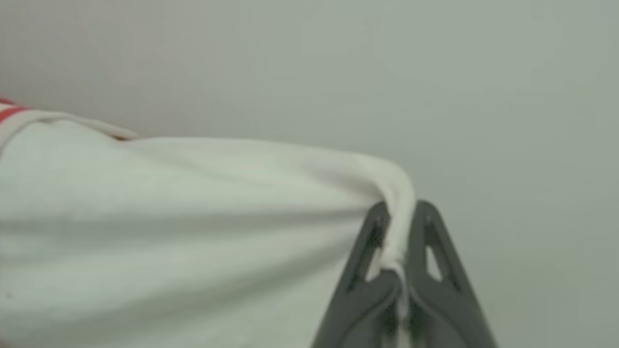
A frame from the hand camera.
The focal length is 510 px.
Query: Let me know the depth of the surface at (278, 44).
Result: 10 inches
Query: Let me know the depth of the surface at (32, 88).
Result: 10 inches
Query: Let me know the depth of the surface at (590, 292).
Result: 11 inches
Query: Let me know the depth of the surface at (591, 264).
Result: 11 inches
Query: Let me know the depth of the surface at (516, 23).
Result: 9 inches
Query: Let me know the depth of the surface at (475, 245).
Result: 11 inches
